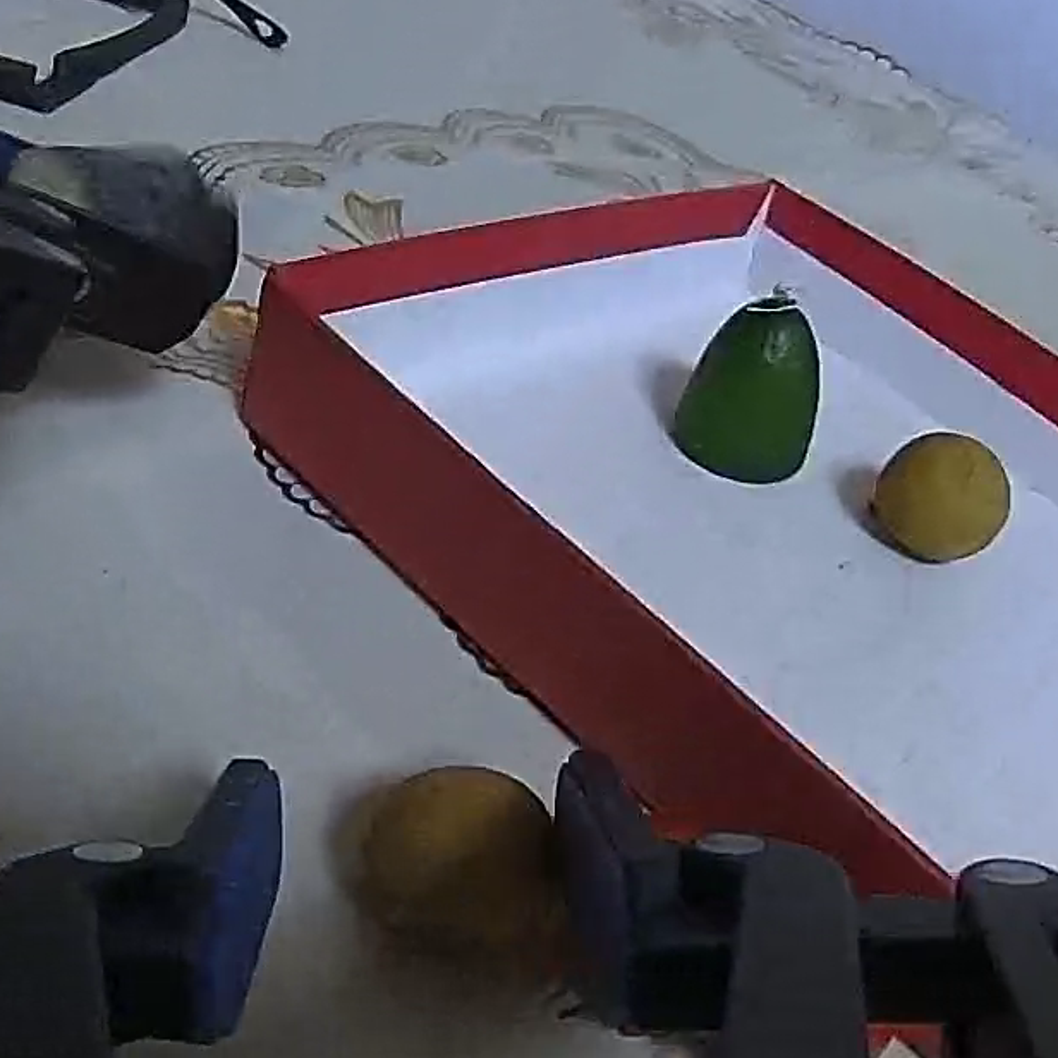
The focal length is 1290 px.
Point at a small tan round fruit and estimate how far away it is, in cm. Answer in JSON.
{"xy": [942, 498], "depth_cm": 26.2}
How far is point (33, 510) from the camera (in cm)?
22.1
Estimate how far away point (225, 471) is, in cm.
24.3
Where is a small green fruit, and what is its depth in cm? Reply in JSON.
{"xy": [751, 406], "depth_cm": 27.3}
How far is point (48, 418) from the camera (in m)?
0.242
